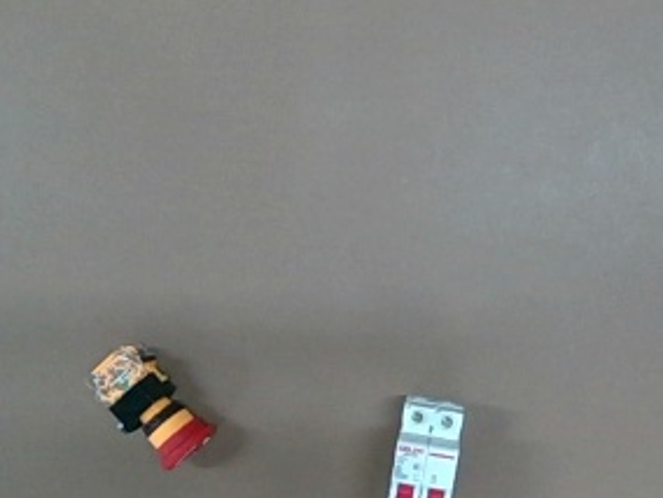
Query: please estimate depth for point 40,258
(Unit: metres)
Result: 0.597 metres
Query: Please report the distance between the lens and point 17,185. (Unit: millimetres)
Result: 598 millimetres
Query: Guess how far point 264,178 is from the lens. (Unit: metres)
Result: 0.575 metres
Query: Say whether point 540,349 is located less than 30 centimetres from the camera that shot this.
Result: No
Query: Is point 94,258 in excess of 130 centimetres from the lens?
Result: No
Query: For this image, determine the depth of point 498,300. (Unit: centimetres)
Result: 55.6 centimetres
